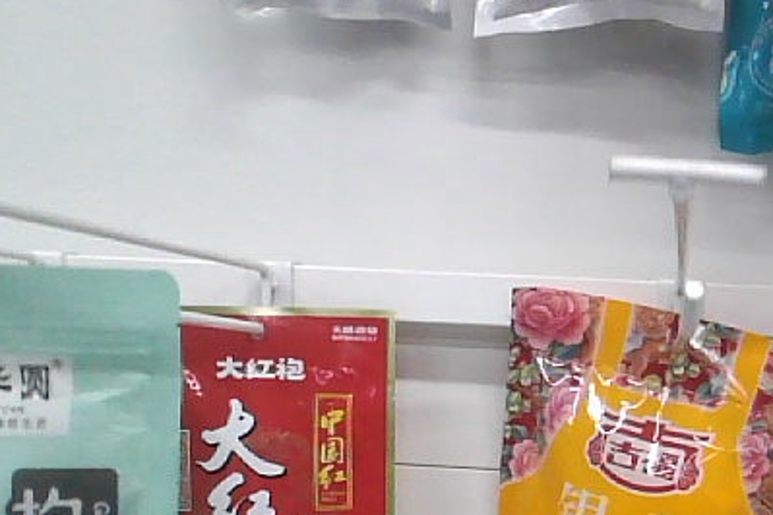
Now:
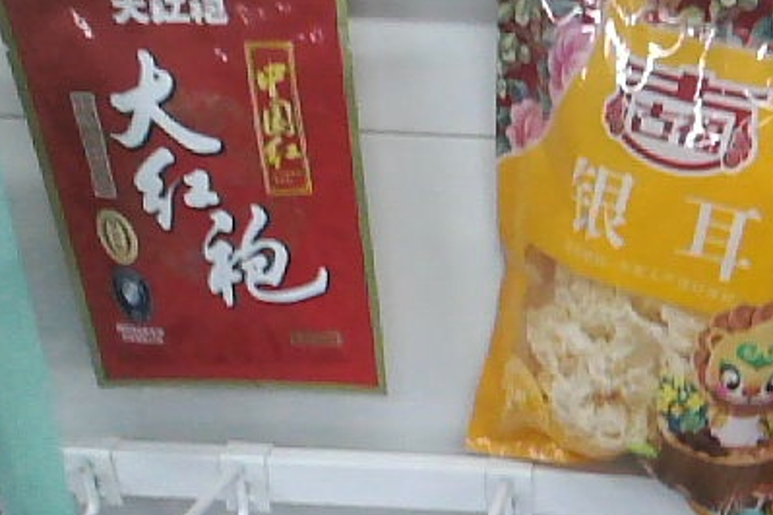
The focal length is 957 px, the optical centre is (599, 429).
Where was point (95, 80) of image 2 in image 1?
[193, 420]
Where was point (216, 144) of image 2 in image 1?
[280, 469]
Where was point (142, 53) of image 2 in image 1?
[233, 400]
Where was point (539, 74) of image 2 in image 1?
[537, 421]
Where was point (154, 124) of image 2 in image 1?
[233, 454]
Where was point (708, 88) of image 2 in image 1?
[664, 431]
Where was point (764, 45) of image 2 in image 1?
[705, 402]
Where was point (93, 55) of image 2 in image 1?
[195, 401]
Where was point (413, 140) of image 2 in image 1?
[433, 472]
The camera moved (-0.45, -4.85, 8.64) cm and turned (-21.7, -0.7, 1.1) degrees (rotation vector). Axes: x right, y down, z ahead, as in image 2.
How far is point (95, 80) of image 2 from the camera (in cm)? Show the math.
Match in image 1: (193, 420)
Lens distortion: small
With the camera's turn undone = (193, 420) rotated by (21.7, 0.7, -1.1) degrees = (172, 48)
Disparity in x = 172 − 95 = 77 px
Pixels from centre = 172 − 599 = -427 px
Depth = (focal length × move right − pixels from centre × move ahead) ÷ disparity = (957 × (-0.45) − (-427) × 8.64) ÷ 77 = (-430.65 − (-3689.28)) ÷ 77 = 3258.63 ÷ 77 = 42.3 cm
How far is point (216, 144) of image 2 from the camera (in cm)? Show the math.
Match in image 1: (280, 469)
Lens distortion: small
With the camera's turn undone = (280, 469) rotated by (21.7, 0.7, -1.1) degrees = (272, 101)
Disparity in x = 272 − 216 = 56 px
Pixels from centre = 272 − 599 = -327 px
Depth = (focal length × move right − pixels from centre × move ahead) ÷ disparity = (957 × (-0.45) − (-327) × 8.64) ÷ 56 = (-430.65 − (-2825.28)) ÷ 56 = 2394.63 ÷ 56 = 42.8 cm
